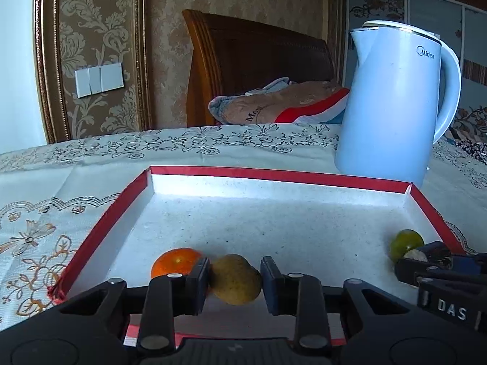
Rotate the picture so its right edge becomes the top. Is the brownish-yellow fruit @ [236, 282] now above or below the white electric kettle?
A) below
B) above

A

To guide a person at the camera from the brownish-yellow fruit @ [236, 282] to the white electric kettle, do I say go left or right?
A) left
B) right

B

Measuring in pixels up from the bottom edge of the photo, is the brownish-yellow fruit @ [236, 282] at a greater height than the white electric kettle?
A) no
B) yes

A

A robot must accept the correct claim about distance to the camera. Which does it accept: the white electric kettle is nearer or the brownish-yellow fruit @ [236, 282] is nearer?
A) the brownish-yellow fruit is nearer
B) the white electric kettle is nearer

A

Comparing closeness to the camera, which of these claims is accurate: the brownish-yellow fruit @ [236, 282] is nearer or the white electric kettle is nearer?
A) the brownish-yellow fruit is nearer
B) the white electric kettle is nearer

A

